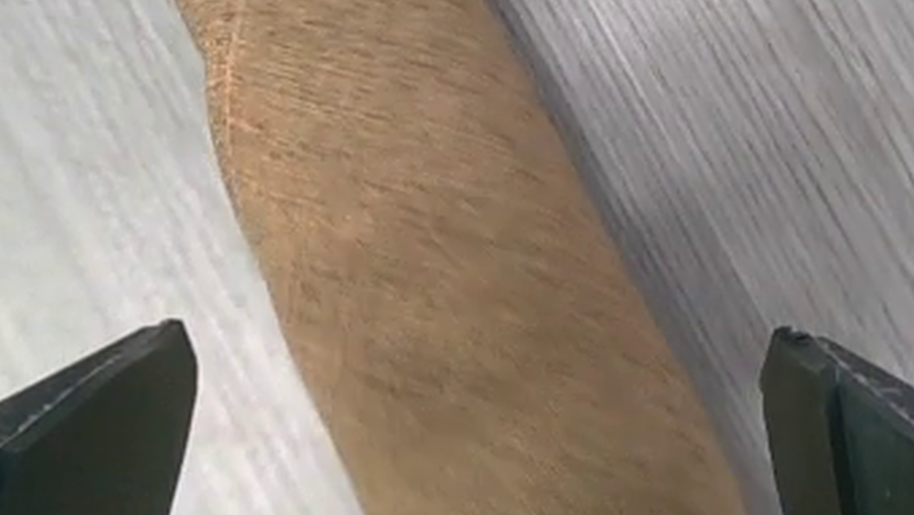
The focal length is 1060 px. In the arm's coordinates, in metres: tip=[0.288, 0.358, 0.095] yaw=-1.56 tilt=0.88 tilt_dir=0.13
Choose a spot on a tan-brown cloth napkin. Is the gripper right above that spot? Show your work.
Tan-brown cloth napkin: pixel (508, 405)
Going straight down, the gripper lands at: (510, 339)
Gap right in the image ≈ 0.000 m
Gap up in the image ≈ -0.011 m
Image right, in the arm's axes = (cos(yaw), sin(yaw)) = (cos(-1.56), sin(-1.56)) = (0.011, -1.000)
Image up, in the arm's axes = (-sin(yaw), cos(yaw)) = (1.000, 0.011)
Move = gap right × image right + gap up × image up = 0.000 × (0.011, -1.000) + (-0.011) × (1.000, 0.011) = (-0.011, 0.000) m
New position = tip + move = (0.288, 0.358) + (-0.011, 0.000) = (0.277, 0.358) m
Distance to move = √((-0.011)² + 0.000²) = 0.011 m
Lined up (within 0.02 m)? 0.011 < 0.02, so yes
